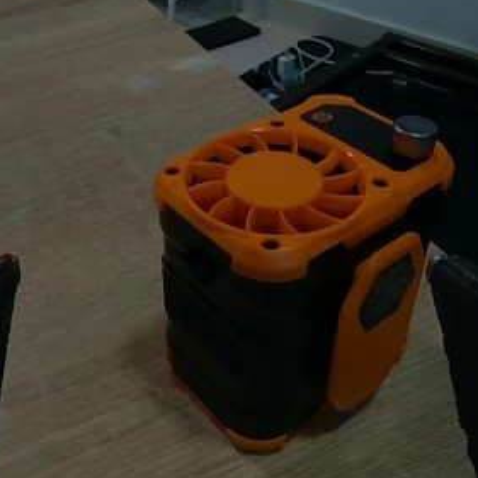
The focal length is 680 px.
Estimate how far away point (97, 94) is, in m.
0.403
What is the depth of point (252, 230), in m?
0.179
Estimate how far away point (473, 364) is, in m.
0.092
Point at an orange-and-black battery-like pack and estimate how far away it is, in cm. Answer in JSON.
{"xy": [298, 215], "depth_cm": 18.0}
